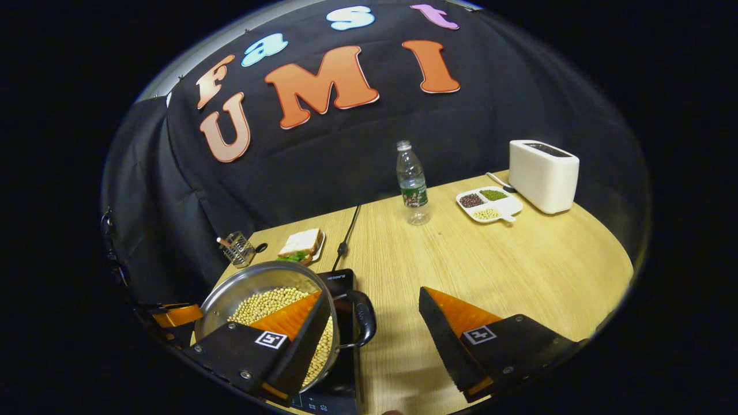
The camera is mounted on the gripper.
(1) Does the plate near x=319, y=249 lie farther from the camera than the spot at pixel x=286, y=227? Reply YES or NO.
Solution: NO
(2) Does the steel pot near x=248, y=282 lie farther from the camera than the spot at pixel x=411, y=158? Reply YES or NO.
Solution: NO
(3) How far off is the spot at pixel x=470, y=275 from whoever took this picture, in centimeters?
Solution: 27.6 cm
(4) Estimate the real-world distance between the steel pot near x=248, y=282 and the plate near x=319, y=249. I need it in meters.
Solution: 0.214 m
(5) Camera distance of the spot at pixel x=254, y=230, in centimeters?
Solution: 85.6 cm
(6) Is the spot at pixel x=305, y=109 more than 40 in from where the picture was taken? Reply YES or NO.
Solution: NO
